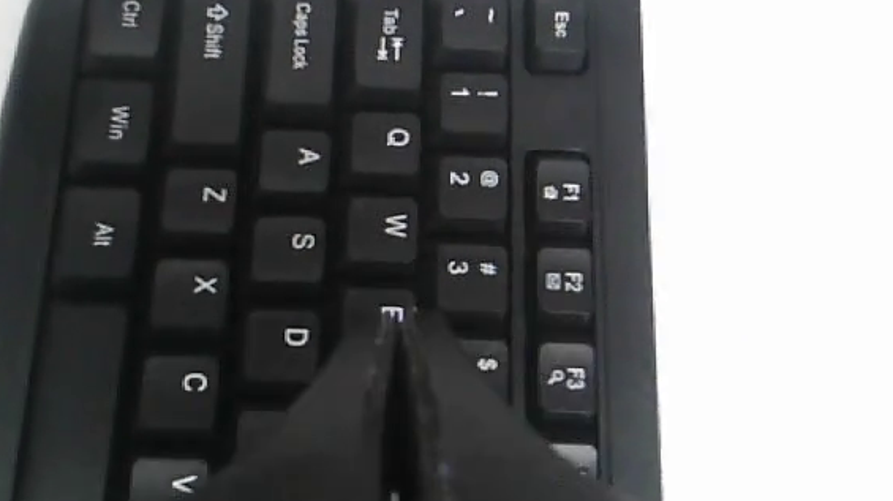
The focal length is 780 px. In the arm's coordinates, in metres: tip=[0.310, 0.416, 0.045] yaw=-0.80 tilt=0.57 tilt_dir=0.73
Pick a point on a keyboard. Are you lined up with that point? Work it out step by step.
Keyboard: at (301, 157)
Going straight down, the gripper lands at: (382, 395)
Offset right in the picture ~ -0.018 m
Offset up in the picture ~ 0.048 m
Picture right, in the arm's axes = (cos(yaw), sin(yaw)) = (cos(-0.80), sin(-0.80)) = (0.697, -0.717)
Picture up, in the arm's axes = (-sin(yaw), cos(yaw)) = (0.717, 0.697)
Move = offset right * picture right + offset up * picture up = -0.018 * (0.697, -0.717) + 0.048 * (0.717, 0.697) = (0.022, 0.046) m
Goal = tip + move = (0.310, 0.416) + (0.022, 0.046) = (0.332, 0.462) m
Distance to move = sqrt(0.022**2 + 0.046**2) = 0.051 m
Lined up (within 0.02 m)? 0.051 >= 0.02, so no
